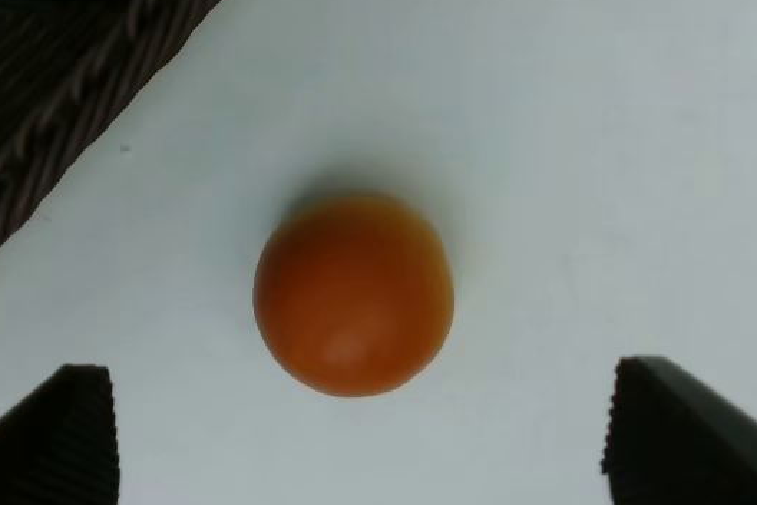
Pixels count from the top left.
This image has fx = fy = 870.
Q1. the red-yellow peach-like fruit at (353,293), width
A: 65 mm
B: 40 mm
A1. A

